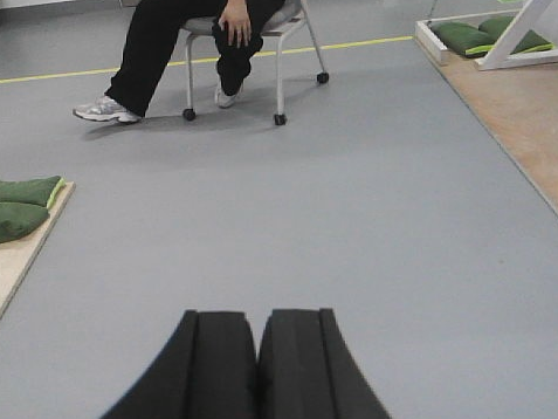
Relative to the camera, the spot at (356, 139) sits at a depth of 7.3 feet.
Relative to the camera, the spot at (523, 325) sits at a depth of 4.3 feet.
Relative to the camera, the spot at (144, 203) sits at a depth of 6.4 feet.
Relative to the camera, the spot at (95, 171) sits at a depth of 7.3 feet.
Relative to the camera, the spot at (167, 244) sits at a depth of 5.7 feet.
Relative to the camera, the spot at (160, 109) sits at a depth of 8.9 feet.
